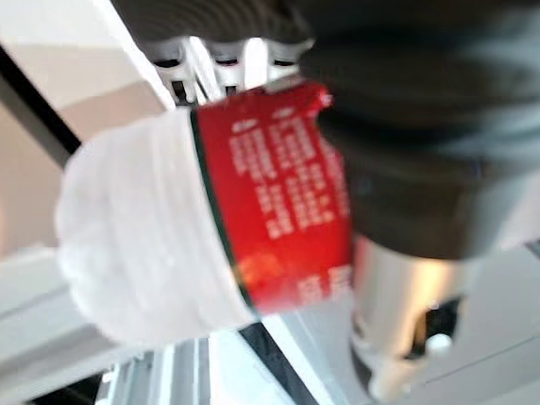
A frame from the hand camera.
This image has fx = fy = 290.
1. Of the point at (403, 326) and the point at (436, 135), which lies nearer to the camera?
point at (436, 135)
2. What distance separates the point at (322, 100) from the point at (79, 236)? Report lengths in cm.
7.6
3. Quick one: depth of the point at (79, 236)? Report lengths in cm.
8.2
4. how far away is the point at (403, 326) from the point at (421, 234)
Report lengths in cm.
2.7
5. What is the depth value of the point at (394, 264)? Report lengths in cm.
6.9
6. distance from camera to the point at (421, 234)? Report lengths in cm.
6.2
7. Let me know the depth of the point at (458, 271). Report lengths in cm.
6.6
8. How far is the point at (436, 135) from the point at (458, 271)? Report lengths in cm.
3.3
